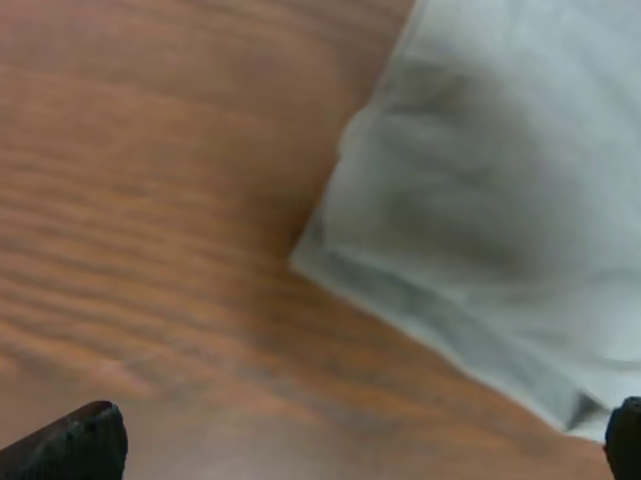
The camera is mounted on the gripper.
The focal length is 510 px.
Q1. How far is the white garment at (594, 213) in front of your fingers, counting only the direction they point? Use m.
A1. 0.177 metres

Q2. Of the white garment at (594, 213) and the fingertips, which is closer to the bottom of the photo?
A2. the fingertips

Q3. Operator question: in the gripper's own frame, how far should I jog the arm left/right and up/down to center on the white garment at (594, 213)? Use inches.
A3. right 4.7 inches, then down 1.2 inches

